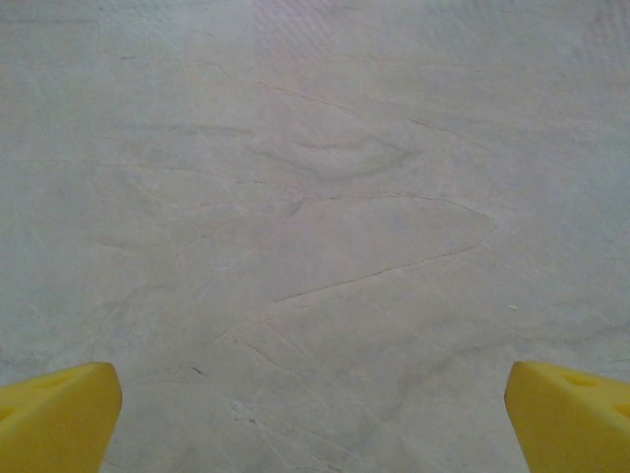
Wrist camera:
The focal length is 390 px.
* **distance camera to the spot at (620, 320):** 0.17 m.
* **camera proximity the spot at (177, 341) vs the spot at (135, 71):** The spot at (177, 341).
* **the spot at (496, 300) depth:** 0.17 m.
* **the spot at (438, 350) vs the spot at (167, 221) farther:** The spot at (167, 221).
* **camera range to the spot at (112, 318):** 0.15 m.
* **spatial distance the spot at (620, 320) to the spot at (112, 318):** 0.21 m.
